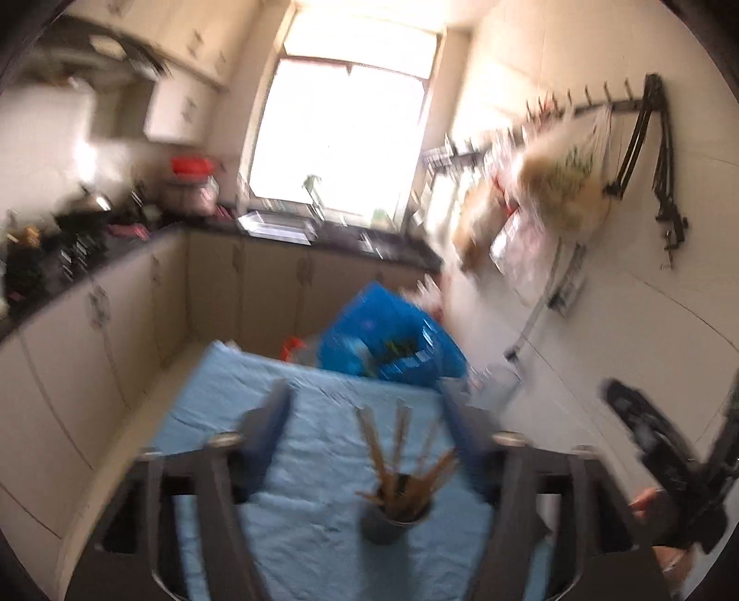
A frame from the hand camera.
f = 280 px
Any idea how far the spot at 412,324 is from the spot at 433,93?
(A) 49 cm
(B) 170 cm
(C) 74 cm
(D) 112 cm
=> (B) 170 cm
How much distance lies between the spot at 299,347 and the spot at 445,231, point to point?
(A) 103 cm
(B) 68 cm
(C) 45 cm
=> (A) 103 cm
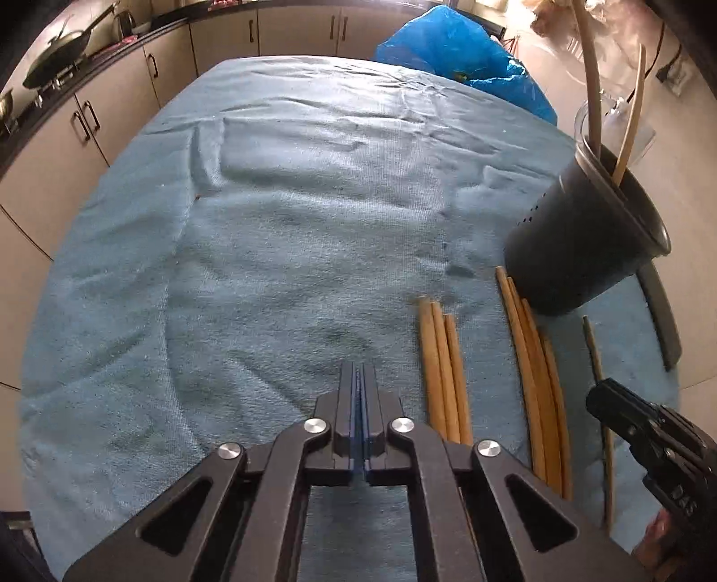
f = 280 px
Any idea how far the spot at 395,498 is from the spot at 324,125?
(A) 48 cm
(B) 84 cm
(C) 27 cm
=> (C) 27 cm
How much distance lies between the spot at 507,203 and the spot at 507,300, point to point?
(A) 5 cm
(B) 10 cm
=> (B) 10 cm
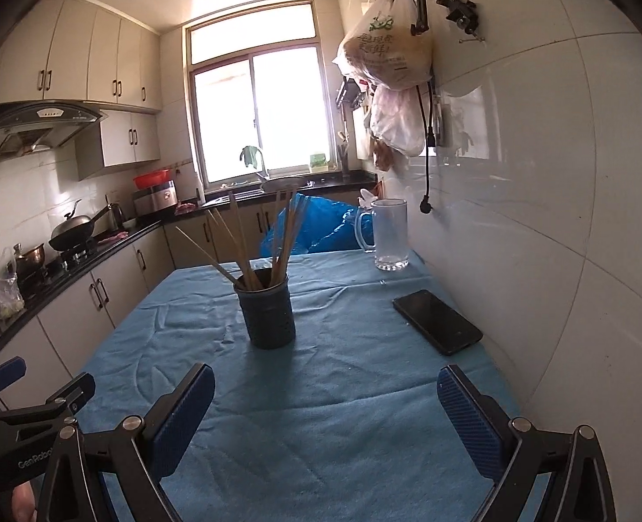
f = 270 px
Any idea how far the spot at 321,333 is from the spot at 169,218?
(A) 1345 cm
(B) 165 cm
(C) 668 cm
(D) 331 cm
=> (B) 165 cm
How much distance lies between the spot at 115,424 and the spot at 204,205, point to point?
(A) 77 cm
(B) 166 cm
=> (B) 166 cm
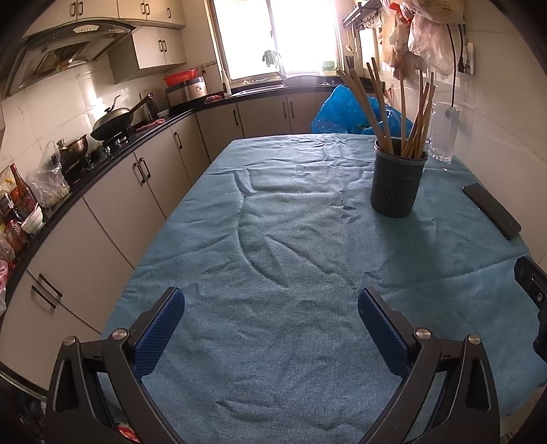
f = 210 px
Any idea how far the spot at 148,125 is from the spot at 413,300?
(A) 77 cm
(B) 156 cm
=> (B) 156 cm
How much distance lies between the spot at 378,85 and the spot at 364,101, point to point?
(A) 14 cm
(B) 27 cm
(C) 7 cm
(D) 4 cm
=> (D) 4 cm
